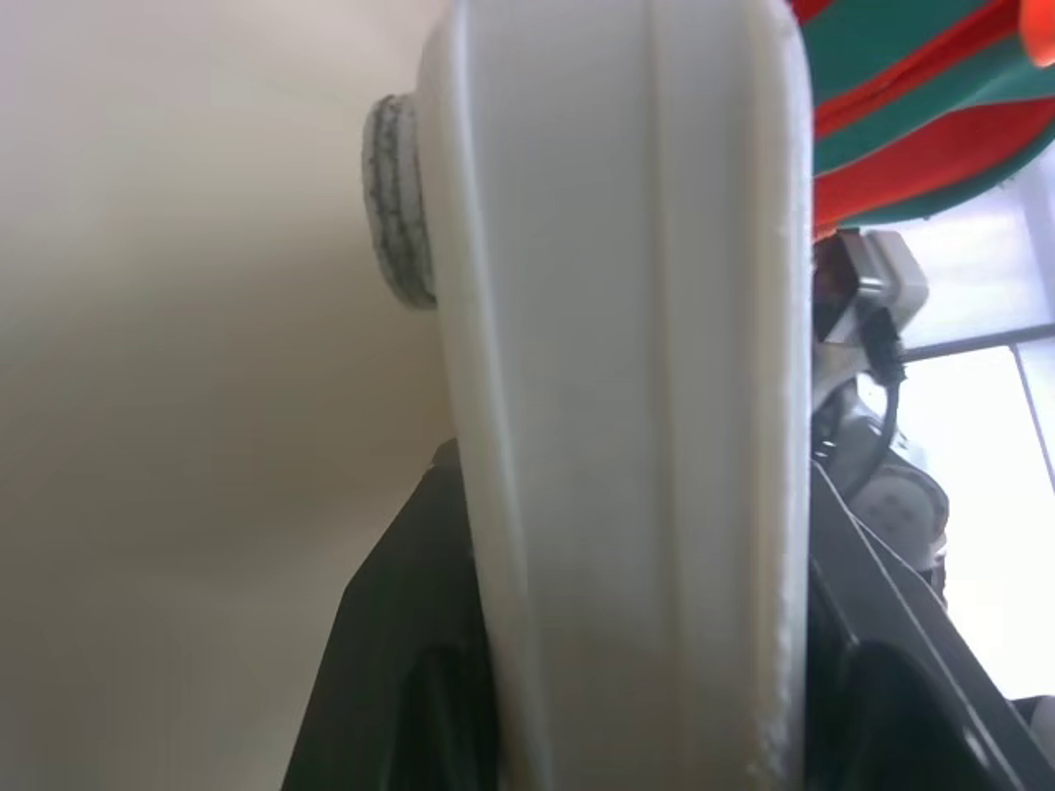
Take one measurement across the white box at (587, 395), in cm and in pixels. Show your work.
True size ≈ 3.1 cm
Endpoints: (450, 395), (808, 395)
Size in pixels = 808 - 450 = 358 px
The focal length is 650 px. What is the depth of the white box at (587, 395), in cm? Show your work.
Depth = focal length × true size / size in pixels = 650 × 3.1 / 358 = 5.6 cm
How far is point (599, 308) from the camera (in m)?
0.056
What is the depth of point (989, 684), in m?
0.057
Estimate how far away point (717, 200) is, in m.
0.055
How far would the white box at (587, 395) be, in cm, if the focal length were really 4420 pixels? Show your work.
Depth = focal length × true size / size in pixels = 4420 × 3.1 / 358 = 38.3 cm
